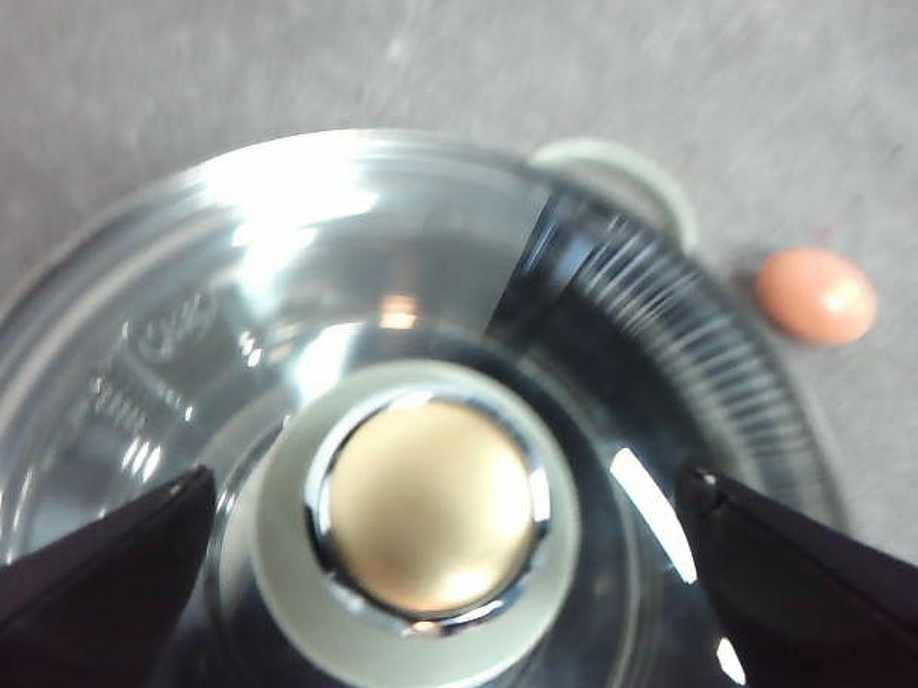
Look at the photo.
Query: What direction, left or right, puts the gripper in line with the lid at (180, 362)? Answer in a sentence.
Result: In this image, the lid at (180, 362) sits on the gripper's left.
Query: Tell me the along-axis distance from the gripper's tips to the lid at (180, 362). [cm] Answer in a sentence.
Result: The axial distance from the jaws to the lid at (180, 362) is 9.2 cm.
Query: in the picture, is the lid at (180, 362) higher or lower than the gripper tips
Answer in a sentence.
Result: The lid at (180, 362) is higher in the picture.
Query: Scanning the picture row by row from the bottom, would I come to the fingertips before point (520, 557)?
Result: No.
